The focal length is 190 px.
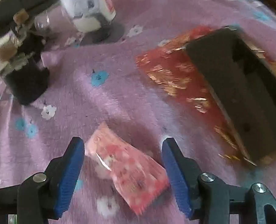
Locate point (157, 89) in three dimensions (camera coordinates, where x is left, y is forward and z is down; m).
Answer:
(-0.020, 0.190, -0.023)

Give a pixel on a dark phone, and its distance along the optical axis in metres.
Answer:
(245,90), 0.159 metres

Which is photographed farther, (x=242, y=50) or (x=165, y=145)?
(x=242, y=50)

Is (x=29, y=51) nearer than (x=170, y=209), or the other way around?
(x=170, y=209)

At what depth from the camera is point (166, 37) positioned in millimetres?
236

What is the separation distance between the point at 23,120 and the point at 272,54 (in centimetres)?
33.3

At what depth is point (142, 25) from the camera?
0.894 feet

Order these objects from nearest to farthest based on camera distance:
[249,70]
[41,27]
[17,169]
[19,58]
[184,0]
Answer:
1. [249,70]
2. [17,169]
3. [19,58]
4. [184,0]
5. [41,27]

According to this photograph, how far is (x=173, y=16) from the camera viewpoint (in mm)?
261

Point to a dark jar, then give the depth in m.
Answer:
[27,78], 0.229 m

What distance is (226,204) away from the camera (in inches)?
2.47

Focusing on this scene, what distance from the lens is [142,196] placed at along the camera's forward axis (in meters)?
0.136

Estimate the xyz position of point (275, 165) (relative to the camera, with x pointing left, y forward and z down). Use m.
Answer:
(-0.118, 0.124, 0.049)

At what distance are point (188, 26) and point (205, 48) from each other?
6.0 centimetres

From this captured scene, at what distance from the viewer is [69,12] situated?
0.275 meters

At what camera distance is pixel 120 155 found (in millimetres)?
155

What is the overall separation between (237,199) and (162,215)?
7.6 centimetres

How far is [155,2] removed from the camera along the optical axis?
305 mm

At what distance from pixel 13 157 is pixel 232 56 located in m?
0.292
